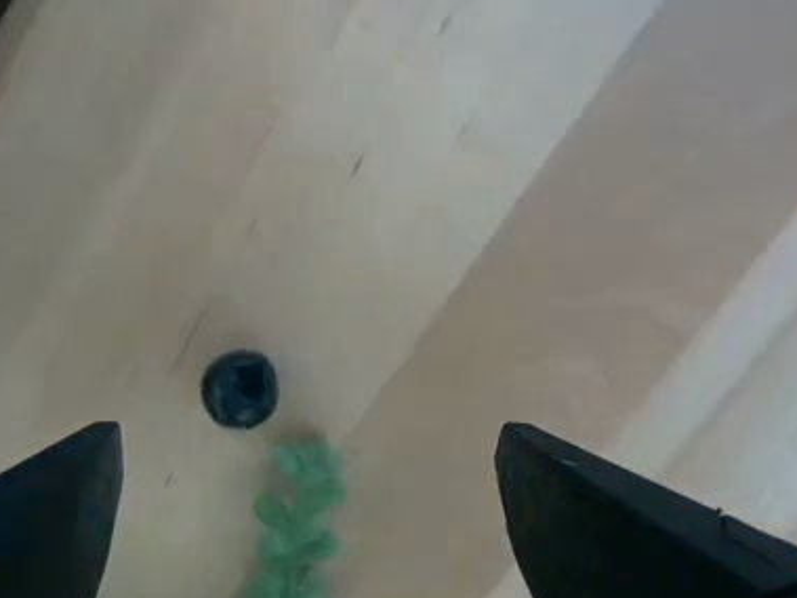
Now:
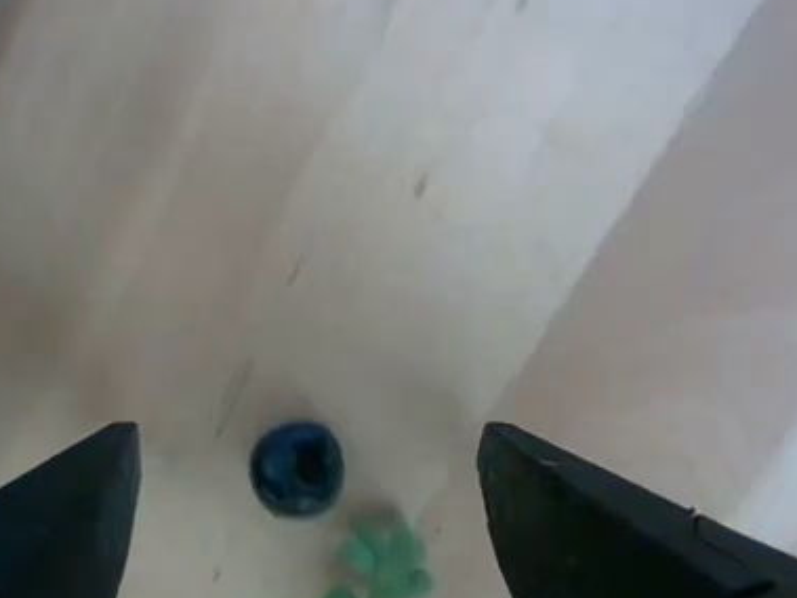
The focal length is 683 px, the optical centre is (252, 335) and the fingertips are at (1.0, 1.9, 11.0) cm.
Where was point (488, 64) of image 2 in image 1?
[417, 72]
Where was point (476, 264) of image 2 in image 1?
[400, 230]
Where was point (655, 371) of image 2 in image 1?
[544, 328]
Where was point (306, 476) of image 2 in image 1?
[247, 392]
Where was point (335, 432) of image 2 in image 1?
[273, 360]
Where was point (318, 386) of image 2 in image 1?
[263, 321]
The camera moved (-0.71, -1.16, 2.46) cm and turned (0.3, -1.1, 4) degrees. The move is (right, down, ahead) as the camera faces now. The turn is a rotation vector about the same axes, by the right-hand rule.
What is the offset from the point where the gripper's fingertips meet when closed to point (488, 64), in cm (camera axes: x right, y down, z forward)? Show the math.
Same point in image 1: (417, 72)
Lens distortion: small
Corrected for the turn = (417, 72) rotated by (-0.3, 1.1, -4) degrees = (412, 64)
Disparity in x = 412 - 488 = -76 px
Pixels from centre = 412 - 252 = 160 px
Depth = (focal length * move right - pixels from centre * move ahead) / disparity = (683 * (-0.71) - 160 * 2.46) / (-76) = (-484.93 - 393.6) / (-76) = -878.53 / (-76) = 11.6 cm
Right of the camera = (x - centre x) * depth / focal length = (488 - 252) * 11.6 / 683 = 4.0 cm
Down from the camera = (y - centre y) * depth / focal length = (64 - 335) * 11.6 / 683 = -4.6 cm
Offset = (right, down, depth) - fingertips = (4.0, -4.6, 11.6) - (1.0, 1.9, 11.0) = (3.0, -6.5, 0.6) cm
Between the fingers? no
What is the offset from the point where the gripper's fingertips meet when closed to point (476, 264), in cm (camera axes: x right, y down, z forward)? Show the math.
Same point in image 1: (400, 230)
Lens distortion: small
Corrected for the turn = (400, 230) rotated by (-0.3, 1.1, -4) degrees = (406, 223)
Disparity in x = 406 - 476 = -70 px
Pixels from centre = 406 - 252 = 154 px
Depth = (focal length * move right - pixels from centre * move ahead) / disparity = (683 * (-0.71) - 154 * 2.46) / (-70) = (-484.93 - 378.84) / (-70) = -863.77 / (-70) = 12.3 cm
Right of the camera = (x - centre x) * depth / focal length = (476 - 252) * 12.3 / 683 = 4.0 cm
Down from the camera = (y - centre y) * depth / focal length = (264 - 335) * 12.3 / 683 = -1.3 cm
Offset = (right, down, depth) - fingertips = (4.0, -1.3, 12.3) - (1.0, 1.9, 11.0) = (3.0, -3.2, 1.3) cm
Between the fingers? no
